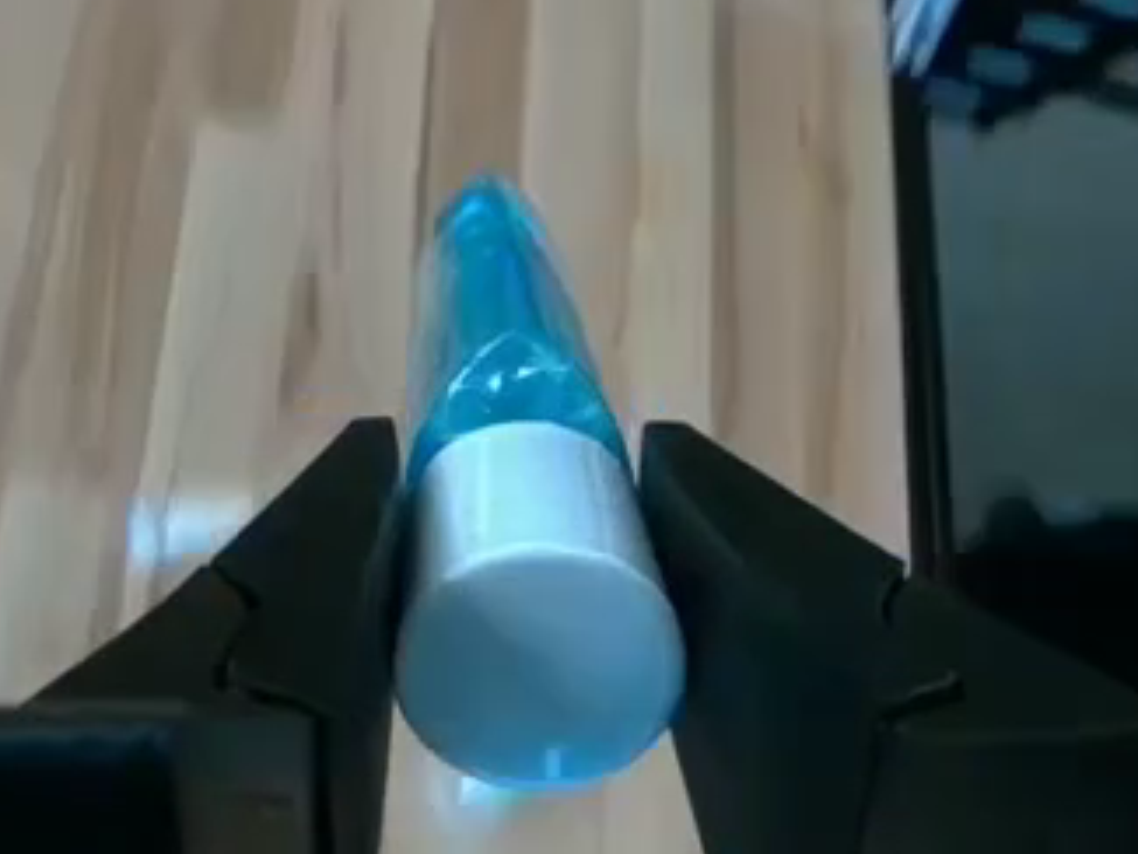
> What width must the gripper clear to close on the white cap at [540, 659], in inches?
0.8 inches.
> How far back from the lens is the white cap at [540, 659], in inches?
3.3 inches.
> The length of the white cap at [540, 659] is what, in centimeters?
2.9 centimeters.
